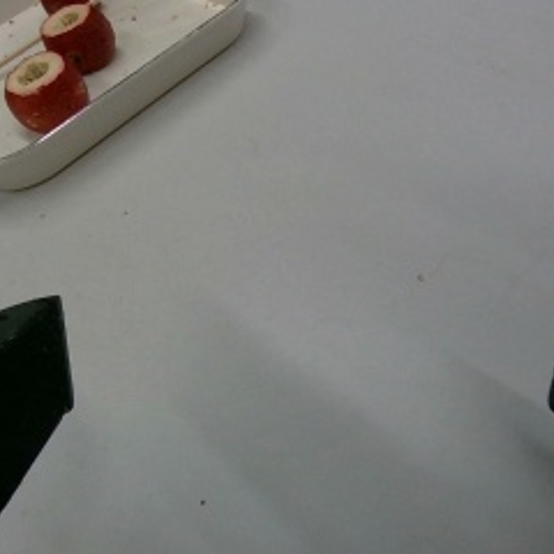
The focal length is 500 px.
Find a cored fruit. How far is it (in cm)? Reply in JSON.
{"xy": [47, 95], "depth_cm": 18.4}
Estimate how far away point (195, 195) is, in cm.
16.7
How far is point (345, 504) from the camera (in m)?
0.10
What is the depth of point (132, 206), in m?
0.17
